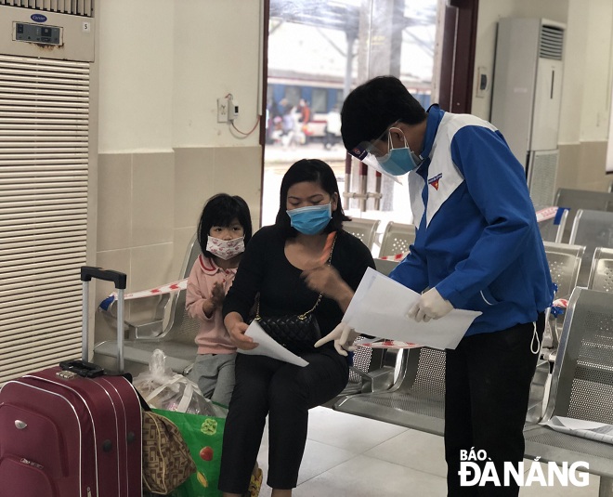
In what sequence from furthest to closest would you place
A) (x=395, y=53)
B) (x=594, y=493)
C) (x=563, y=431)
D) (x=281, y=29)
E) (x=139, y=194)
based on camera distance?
1. (x=395, y=53)
2. (x=281, y=29)
3. (x=139, y=194)
4. (x=594, y=493)
5. (x=563, y=431)

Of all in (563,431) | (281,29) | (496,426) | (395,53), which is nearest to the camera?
(496,426)

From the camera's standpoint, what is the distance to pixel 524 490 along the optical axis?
11.8 ft

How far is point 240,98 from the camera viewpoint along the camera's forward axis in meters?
5.27

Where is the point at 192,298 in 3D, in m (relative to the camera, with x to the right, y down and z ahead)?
(-0.48, 0.21, 3.58)

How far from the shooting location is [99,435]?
2770 mm

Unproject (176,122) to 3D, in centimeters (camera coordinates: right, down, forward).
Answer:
(-75, -73, 488)

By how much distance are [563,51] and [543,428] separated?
611 cm

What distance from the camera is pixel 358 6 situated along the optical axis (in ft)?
21.7

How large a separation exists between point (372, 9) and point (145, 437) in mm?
4705

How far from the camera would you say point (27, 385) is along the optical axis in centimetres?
284

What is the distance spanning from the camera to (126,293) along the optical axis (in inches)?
180

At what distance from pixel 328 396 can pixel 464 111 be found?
4.80 metres

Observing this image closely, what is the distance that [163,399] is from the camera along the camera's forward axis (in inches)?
126

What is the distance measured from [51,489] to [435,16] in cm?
589

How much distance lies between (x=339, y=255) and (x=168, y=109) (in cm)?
183

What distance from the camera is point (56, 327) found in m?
4.12

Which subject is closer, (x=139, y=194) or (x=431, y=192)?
(x=431, y=192)

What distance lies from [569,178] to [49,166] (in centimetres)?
700

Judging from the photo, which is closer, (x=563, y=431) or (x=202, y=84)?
(x=563, y=431)

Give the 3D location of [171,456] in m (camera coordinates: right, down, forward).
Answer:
(-0.48, 0.73, 2.96)

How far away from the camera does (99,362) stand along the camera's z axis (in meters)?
4.35

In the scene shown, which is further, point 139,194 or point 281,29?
point 281,29
